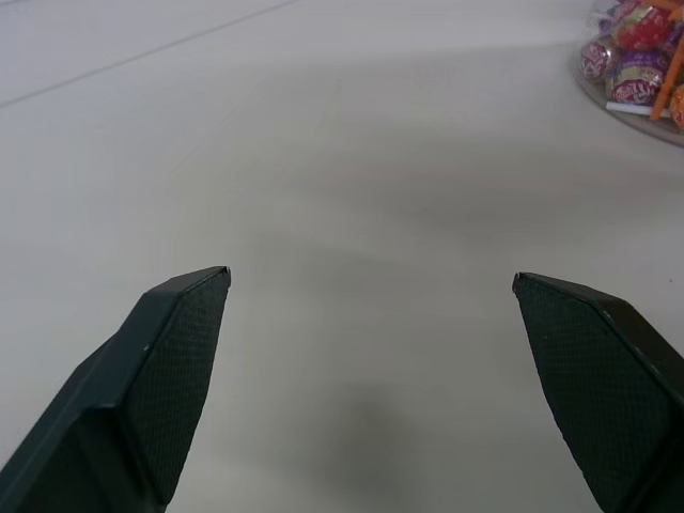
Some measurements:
pixel (x=596, y=89) minus pixel (x=124, y=347) depth (inches):
6.3
depth reading for pixel (x=408, y=413) (inches):
4.2
pixel (x=591, y=112) compared to pixel (x=92, y=73), nearer:
pixel (x=591, y=112)
distance pixel (x=596, y=89) to pixel (x=586, y=297) (inches):
7.9
